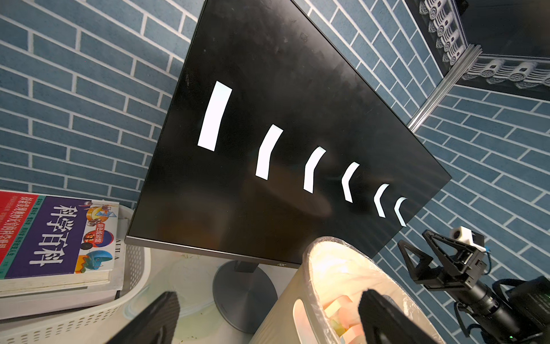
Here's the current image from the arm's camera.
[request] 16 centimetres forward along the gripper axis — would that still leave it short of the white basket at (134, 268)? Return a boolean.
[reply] true
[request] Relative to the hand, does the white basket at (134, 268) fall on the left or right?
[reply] left
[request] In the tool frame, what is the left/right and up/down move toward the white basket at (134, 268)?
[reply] 28.7 centimetres left; 24.7 centimetres down
